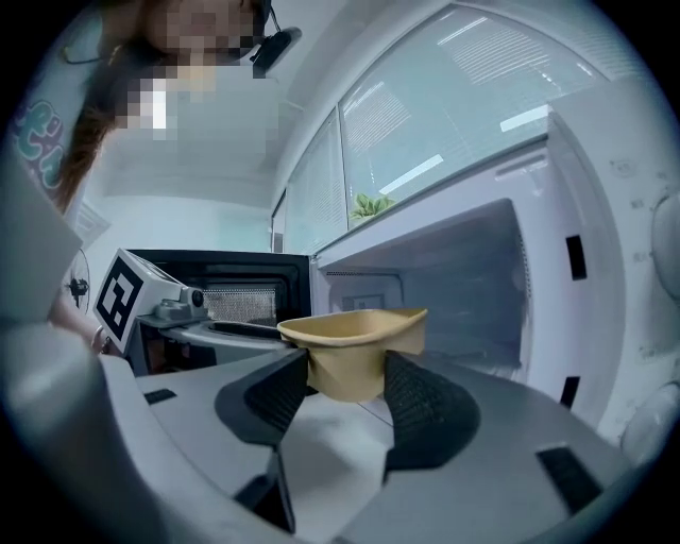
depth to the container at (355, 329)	0.18 meters.
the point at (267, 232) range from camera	2.37 meters.
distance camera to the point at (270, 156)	2.30 meters.
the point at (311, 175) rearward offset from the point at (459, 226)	1.05 meters.
